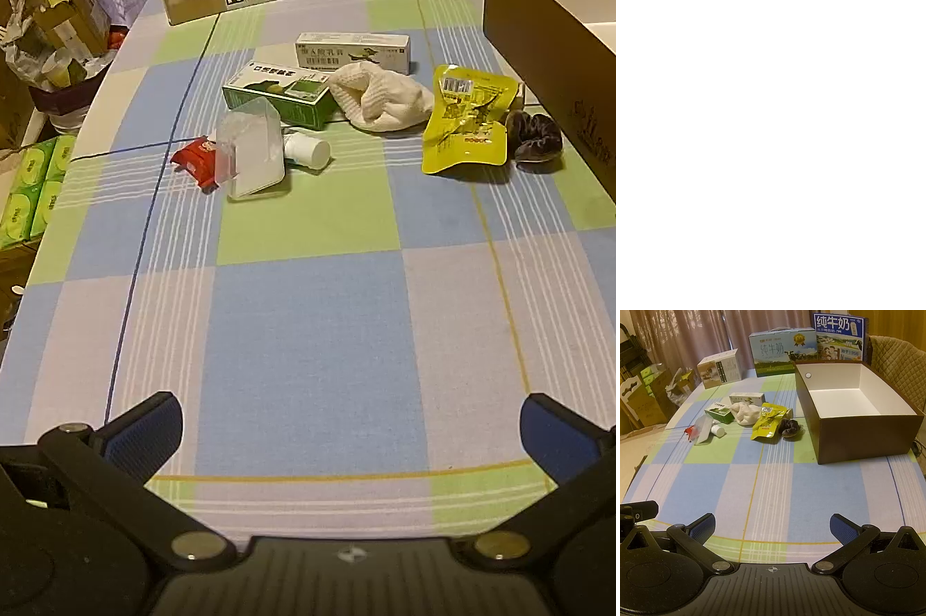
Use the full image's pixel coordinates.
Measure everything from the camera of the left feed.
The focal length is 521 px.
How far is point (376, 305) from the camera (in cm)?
37.1
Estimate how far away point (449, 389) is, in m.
0.327
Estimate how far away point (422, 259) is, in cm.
39.3
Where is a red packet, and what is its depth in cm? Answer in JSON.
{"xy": [196, 159], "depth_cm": 45.9}
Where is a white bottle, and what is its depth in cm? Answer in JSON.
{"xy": [307, 151], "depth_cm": 44.4}
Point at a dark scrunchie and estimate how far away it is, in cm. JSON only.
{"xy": [536, 137], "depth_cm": 43.2}
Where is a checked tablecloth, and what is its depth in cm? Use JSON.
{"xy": [324, 317], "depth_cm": 36.9}
